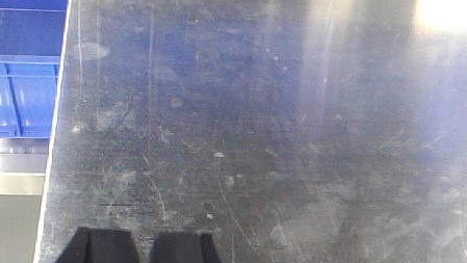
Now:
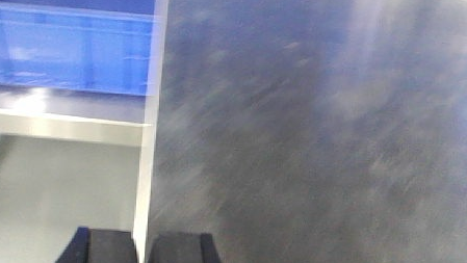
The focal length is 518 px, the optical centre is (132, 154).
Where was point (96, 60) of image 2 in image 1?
[23, 107]
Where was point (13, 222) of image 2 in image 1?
out of view
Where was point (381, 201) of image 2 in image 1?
out of view
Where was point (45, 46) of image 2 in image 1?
out of view
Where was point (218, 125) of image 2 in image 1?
out of view
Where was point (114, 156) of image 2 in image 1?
hidden
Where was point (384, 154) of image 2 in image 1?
out of view
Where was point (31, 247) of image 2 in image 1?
out of view
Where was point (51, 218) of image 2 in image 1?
out of view
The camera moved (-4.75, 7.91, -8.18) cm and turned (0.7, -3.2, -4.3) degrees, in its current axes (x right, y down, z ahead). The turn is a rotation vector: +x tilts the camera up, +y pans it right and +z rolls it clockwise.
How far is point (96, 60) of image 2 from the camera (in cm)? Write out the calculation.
Same point in image 1: (23, 107)
Lens distortion: small
Without the rotation = (23, 107) rotated by (-0.7, 3.2, 4.3) degrees = (57, 107)
Shift in y = 107 - 60 = 47 px
Pixels from centre = 107 - 154 = -47 px
Depth = (focal length * move down - pixels from centre * move ahead) / shift = (518 * 7.91 - (-47) * (-8.18)) / 47 = (4097.38 - 384.46) / 47 = 3712.92 / 47 = 79.0 cm
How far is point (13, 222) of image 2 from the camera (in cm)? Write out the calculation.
Same point in image 1: out of view, so can't triangulate
Depth by eye ≈ 112.1 cm
